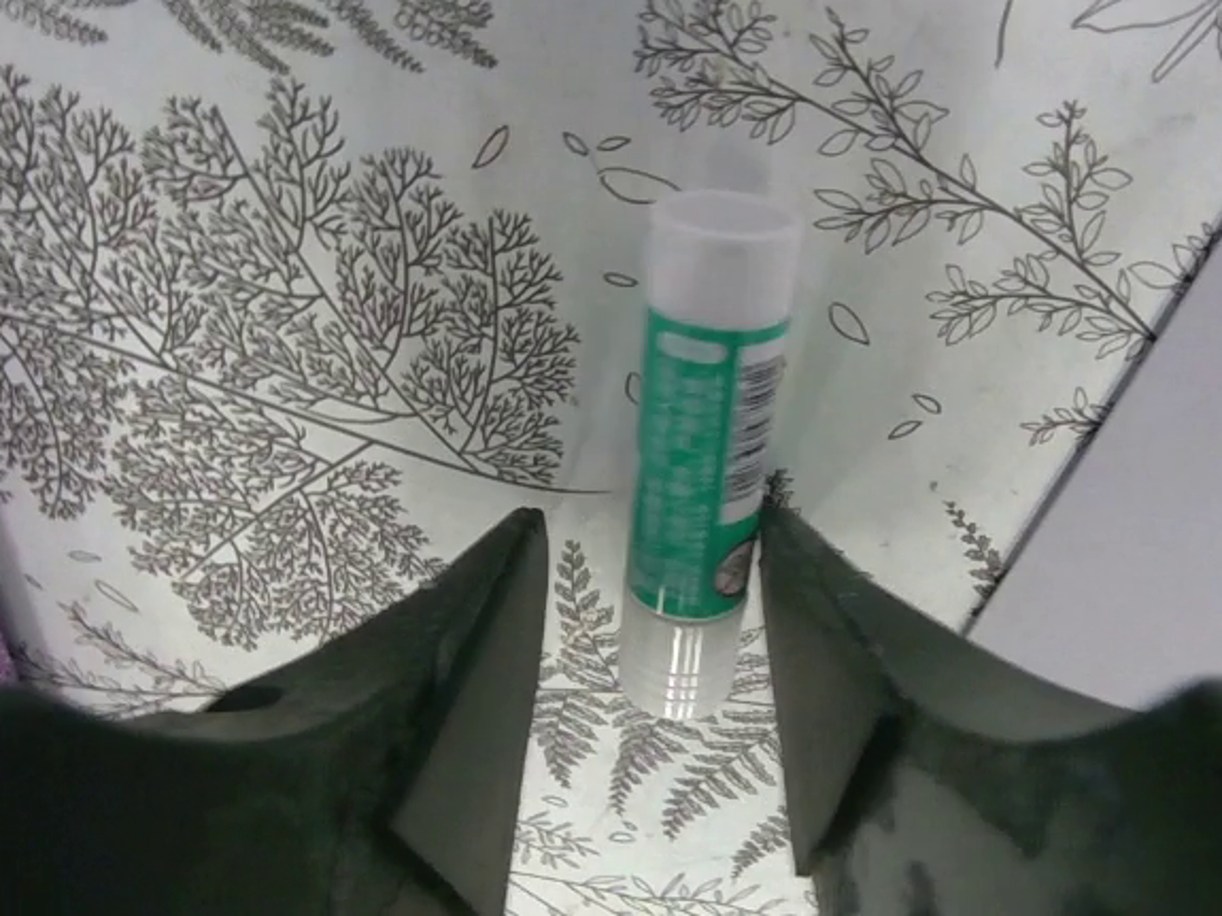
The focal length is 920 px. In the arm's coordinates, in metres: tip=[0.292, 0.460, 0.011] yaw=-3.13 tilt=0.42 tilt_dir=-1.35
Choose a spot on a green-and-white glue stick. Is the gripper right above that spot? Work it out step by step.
Green-and-white glue stick: pixel (710, 430)
Going straight down, the gripper lands at: (651, 529)
Gap right in the image ≈ 0.010 m
Gap up in the image ≈ 0.026 m
Image right, in the arm's axes = (cos(yaw), sin(yaw)) = (cos(-3.13), sin(-3.13)) = (-1.000, -0.012)
Image up, in the arm's axes = (-sin(yaw), cos(yaw)) = (0.012, -1.000)
Move = gap right · image right + gap up · image up = 0.010 · (-1.000, -0.012) + 0.026 · (0.012, -1.000) = (-0.010, -0.026) m
Goal = tip + move = (0.292, 0.460) + (-0.010, -0.026) = (0.282, 0.434) m
Distance to move = √((-0.010)² + (-0.026)²) = 0.028 m
Lined up (within 0.02 m)? 0.028 ≥ 0.02, so no
